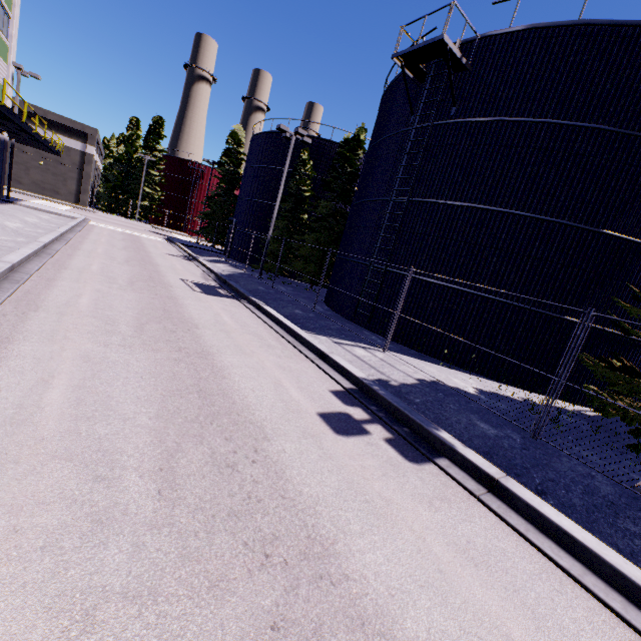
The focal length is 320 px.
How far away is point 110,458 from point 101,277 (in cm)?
968

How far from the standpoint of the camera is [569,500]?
5.55m

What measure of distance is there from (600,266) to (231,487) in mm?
13576

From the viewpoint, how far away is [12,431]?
3.54 meters

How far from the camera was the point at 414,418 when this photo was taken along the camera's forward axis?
6.25 m

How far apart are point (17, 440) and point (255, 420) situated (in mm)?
2801

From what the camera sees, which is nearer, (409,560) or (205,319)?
(409,560)

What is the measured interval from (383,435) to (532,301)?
918cm

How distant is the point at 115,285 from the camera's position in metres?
10.6

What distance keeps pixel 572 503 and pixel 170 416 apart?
6759 millimetres

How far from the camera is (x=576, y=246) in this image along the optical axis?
11.1m

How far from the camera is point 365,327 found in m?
15.2

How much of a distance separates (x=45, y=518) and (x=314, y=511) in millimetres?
2499

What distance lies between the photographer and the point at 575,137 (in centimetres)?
1078

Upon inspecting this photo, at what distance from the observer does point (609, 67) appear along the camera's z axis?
10328 millimetres

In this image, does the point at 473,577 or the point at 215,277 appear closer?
the point at 473,577

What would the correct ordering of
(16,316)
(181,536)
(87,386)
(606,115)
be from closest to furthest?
(181,536) → (87,386) → (16,316) → (606,115)

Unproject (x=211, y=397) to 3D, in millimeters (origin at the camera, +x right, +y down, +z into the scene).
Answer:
(-1841, 1298, 5430)

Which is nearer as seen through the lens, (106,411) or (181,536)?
(181,536)

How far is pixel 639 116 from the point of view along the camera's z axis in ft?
33.8

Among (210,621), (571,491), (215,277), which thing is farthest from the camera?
(215,277)

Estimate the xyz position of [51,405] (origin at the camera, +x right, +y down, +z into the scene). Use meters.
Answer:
(-3.46, 1.09, 4.12)

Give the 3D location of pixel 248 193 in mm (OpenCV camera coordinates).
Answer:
(-6941, -12279, 31062)
